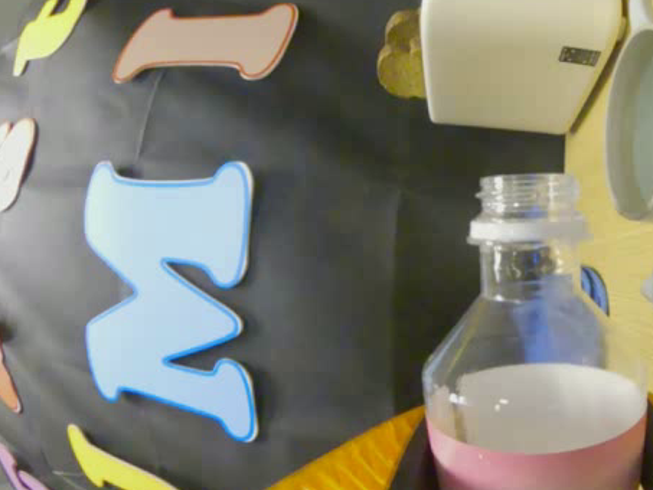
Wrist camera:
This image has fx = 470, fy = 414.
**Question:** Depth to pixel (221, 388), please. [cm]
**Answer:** about 56.1 centimeters

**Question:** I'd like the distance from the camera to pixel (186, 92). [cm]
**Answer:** about 63.7 centimeters

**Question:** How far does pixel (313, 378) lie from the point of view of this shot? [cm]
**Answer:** about 52.6 centimeters

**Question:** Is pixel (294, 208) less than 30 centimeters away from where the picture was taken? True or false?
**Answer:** false

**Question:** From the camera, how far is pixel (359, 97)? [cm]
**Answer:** about 55.1 centimeters

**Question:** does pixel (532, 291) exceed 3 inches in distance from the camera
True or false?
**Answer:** true

